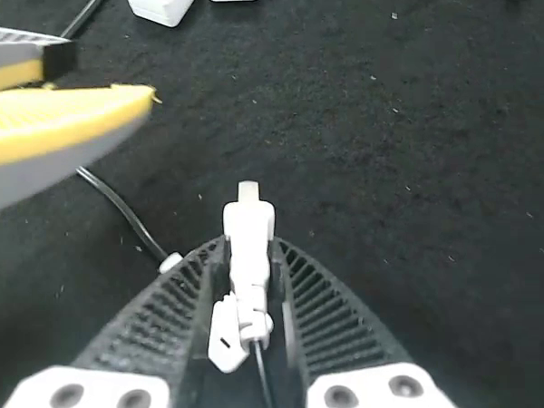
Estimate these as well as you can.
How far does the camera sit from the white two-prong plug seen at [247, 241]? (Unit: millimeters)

Estimated at 126 millimeters.

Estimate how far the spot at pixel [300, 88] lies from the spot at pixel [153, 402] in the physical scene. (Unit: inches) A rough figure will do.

Best guess: 7 inches.

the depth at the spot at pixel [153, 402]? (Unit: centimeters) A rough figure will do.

7 centimeters from the camera.

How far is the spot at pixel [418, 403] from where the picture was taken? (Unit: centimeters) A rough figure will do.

Its depth is about 7 centimeters.

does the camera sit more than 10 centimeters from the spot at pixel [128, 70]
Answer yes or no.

yes

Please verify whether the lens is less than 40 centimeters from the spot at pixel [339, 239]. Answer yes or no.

yes

